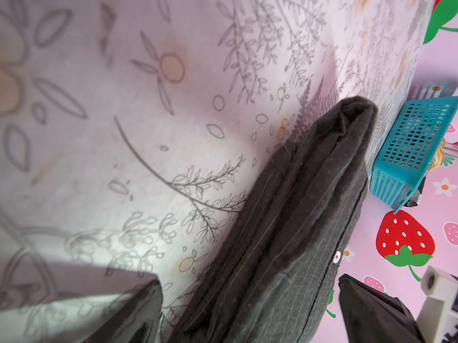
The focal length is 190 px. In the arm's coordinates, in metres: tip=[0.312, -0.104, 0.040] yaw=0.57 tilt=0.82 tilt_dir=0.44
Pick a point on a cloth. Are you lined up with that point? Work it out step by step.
Cloth: at (260, 299)
Going straight down, the gripper lands at: (208, 249)
Offset right in the picture ≈ 0.007 m
Offset up in the picture ≈ -0.015 m
Picture right, in the arm's axes = (cos(yaw), sin(yaw)) = (cos(0.57), sin(0.57)) = (0.842, 0.540)
Picture up, in the arm's axes = (-sin(yaw), cos(yaw)) = (-0.540, 0.842)
Move = offset right × picture right + offset up × picture up = 0.007 × (0.842, 0.540) + (-0.015) × (-0.540, 0.842) = (0.014, -0.009) m
New position = tip + move = (0.312, -0.104) + (0.014, -0.009) = (0.326, -0.113) m
Length of the move = √(0.014² + (-0.009)²) = 0.017 m
Lined up (within 0.02 m)? 0.017 < 0.02, so yes
